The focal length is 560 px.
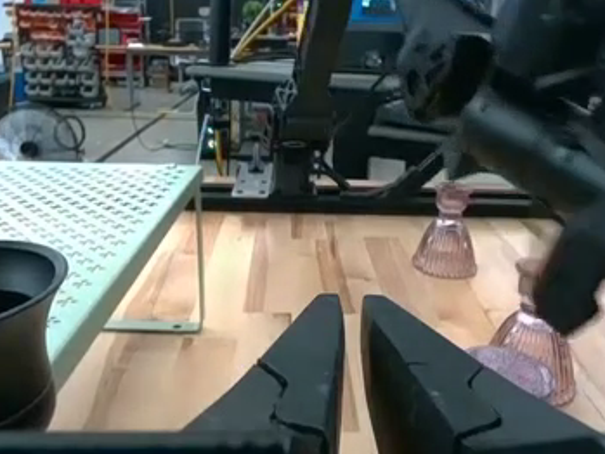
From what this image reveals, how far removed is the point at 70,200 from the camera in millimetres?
350

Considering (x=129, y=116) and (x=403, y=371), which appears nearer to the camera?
(x=403, y=371)

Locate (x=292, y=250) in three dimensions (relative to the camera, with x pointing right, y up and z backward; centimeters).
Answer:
(-1.2, -2.5, -61.0)

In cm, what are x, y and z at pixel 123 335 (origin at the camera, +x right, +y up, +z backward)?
(-14.3, -8.7, -45.0)

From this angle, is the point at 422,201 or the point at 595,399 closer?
the point at 595,399

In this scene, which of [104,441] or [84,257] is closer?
[104,441]

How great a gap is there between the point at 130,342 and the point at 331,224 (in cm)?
31.0

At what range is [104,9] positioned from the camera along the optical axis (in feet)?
12.446

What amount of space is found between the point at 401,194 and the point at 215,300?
352 millimetres

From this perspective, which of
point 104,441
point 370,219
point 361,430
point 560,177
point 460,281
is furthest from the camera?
point 370,219

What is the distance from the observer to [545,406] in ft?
0.211

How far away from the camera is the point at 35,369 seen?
0.089 meters

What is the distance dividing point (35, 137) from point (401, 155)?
3.056 metres

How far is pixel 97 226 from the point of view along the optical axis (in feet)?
1.017

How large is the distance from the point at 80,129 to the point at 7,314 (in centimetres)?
386.0

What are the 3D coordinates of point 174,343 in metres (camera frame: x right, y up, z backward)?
(-0.101, -0.092, -0.441)

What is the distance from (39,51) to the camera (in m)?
3.648

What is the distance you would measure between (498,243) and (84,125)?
355.0 centimetres

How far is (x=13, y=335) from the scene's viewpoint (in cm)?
8.2

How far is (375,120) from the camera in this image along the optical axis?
0.975m

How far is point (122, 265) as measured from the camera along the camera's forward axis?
262mm

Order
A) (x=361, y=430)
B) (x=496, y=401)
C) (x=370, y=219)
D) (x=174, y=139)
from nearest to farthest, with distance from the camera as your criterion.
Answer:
(x=496, y=401) → (x=361, y=430) → (x=370, y=219) → (x=174, y=139)

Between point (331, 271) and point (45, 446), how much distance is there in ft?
1.756
